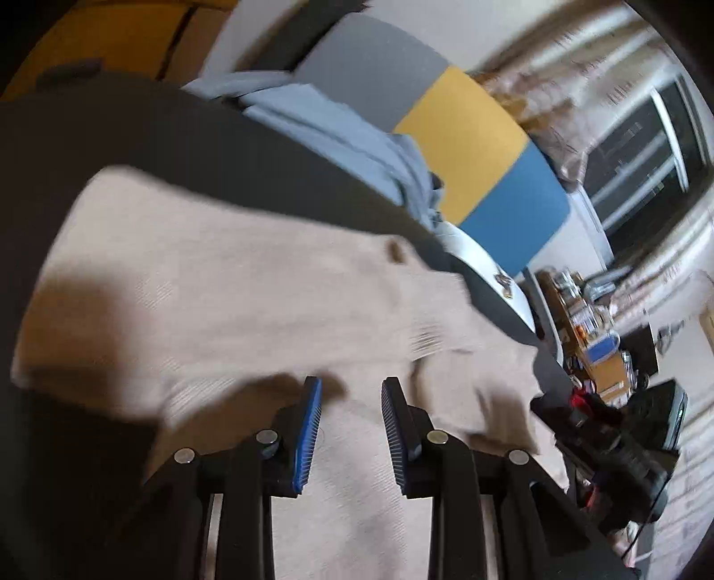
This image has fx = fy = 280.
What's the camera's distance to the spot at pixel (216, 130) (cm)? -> I'd estimate 24.3 centimetres.
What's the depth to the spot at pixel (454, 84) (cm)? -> Maybe 61.6 centimetres.
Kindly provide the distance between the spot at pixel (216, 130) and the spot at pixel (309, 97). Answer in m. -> About 0.456 metres, straight-line.
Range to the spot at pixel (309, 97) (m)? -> Looks like 0.546 metres.
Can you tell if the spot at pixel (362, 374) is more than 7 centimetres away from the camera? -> Yes
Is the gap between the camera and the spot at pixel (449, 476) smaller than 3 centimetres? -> No
